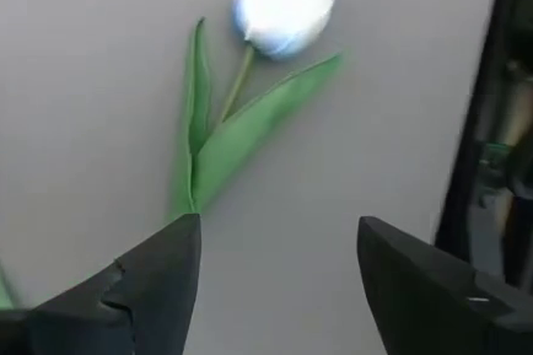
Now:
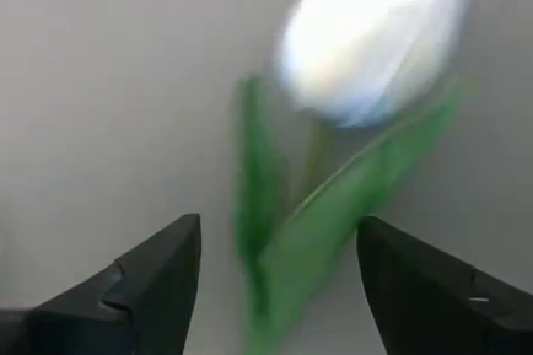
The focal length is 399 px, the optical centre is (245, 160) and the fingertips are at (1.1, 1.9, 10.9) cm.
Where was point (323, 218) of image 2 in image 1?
[251, 124]
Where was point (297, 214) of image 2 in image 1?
[231, 119]
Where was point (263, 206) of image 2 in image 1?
[200, 112]
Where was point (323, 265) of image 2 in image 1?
[241, 159]
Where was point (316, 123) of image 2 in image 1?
[252, 49]
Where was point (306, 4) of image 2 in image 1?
out of view
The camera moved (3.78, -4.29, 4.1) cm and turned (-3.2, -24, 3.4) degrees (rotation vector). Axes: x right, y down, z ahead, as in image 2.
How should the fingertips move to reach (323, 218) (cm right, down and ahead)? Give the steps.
Match in image 1: (251, 124)
Lens distortion: small
With the camera's turn undone = (251, 124) rotated by (3.2, 24, -3.4) degrees = (427, 91)
Shift in y = 91 - 218 = -127 px
Pixels from centre = 91 - 160 = -69 px
Depth = (focal length · move down - pixels from centre · move ahead) / shift = (399 · (-4.29) - (-69) · 4.1) / (-127) = (-1711.71 - (-282.9)) / (-127) = -1428.81 / (-127) = 11.3 cm
Right of the camera = (x - centre x) · depth / focal length = (323 - 245) · 11.3 / 399 = 2.2 cm
Down from the camera = (y - centre y) · depth / focal length = (218 - 160) · 11.3 / 399 = 1.6 cm
From the fingertips = (right, down, depth) - fingertips = (2.2, 1.6, 11.3) - (1.1, 1.9, 10.9) = (1.1, -0.3, 0.4) cm
Would the fingertips close on that exact spot? yes
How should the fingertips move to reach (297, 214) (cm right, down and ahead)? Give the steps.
Match in image 1: (231, 119)
Lens distortion: small
With the camera's turn undone = (231, 119) rotated by (3.2, 24, -3.4) degrees = (403, 88)
Shift in y = 88 - 214 = -126 px
Pixels from centre = 88 - 160 = -72 px
Depth = (focal length · move down - pixels from centre · move ahead) / shift = (399 · (-4.29) - (-72) · 4.1) / (-126) = (-1711.71 - (-295.2)) / (-126) = -1416.51 / (-126) = 11.2 cm
Right of the camera = (x - centre x) · depth / focal length = (297 - 245) · 11.2 / 399 = 1.5 cm
Down from the camera = (y - centre y) · depth / focal length = (214 - 160) · 11.2 / 399 = 1.5 cm
From the fingertips = (right, down, depth) - fingertips = (1.5, 1.5, 11.2) - (1.1, 1.9, 10.9) = (0.4, -0.4, 0.3) cm
Would the fingertips close on that exact spot? yes
